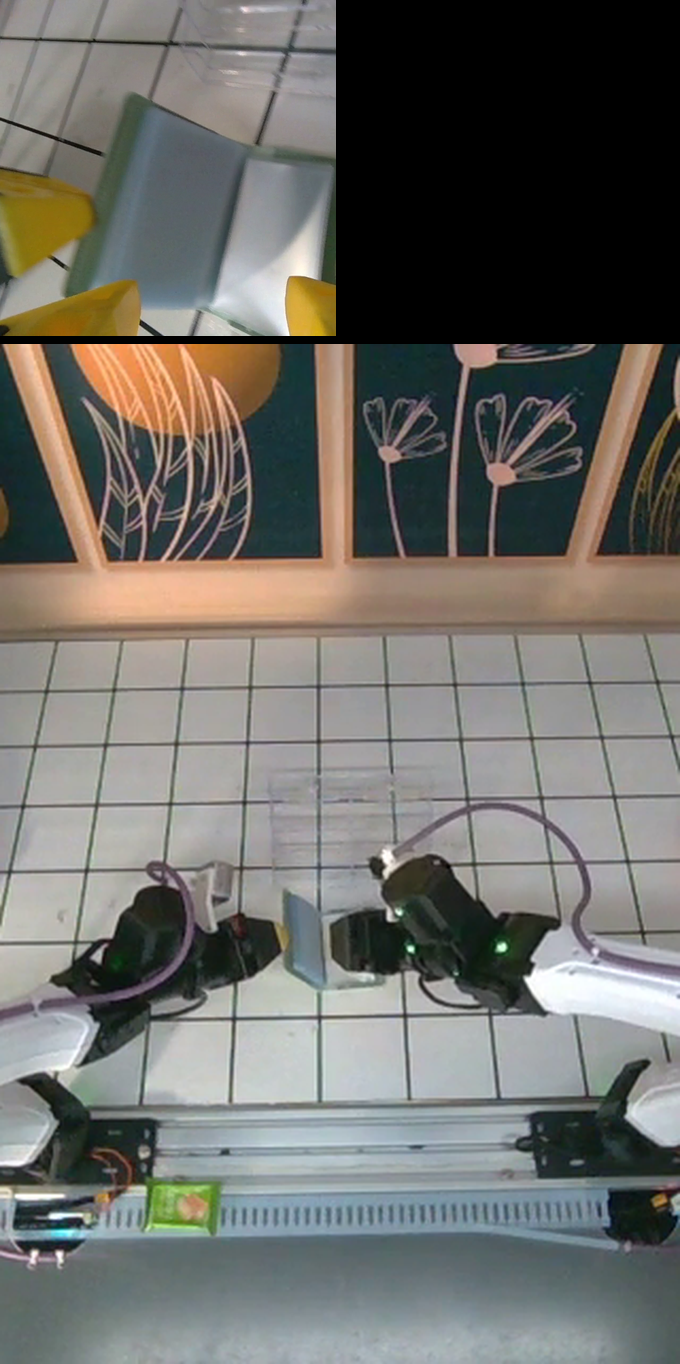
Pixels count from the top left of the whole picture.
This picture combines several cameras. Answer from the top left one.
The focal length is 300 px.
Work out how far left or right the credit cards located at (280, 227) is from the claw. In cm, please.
The TCP must translate sideways to align with the credit cards located at (280, 227), by 3.9cm right.
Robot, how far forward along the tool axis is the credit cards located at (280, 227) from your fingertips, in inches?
To be level with the credit cards located at (280, 227), the gripper must still advance 2.6in.
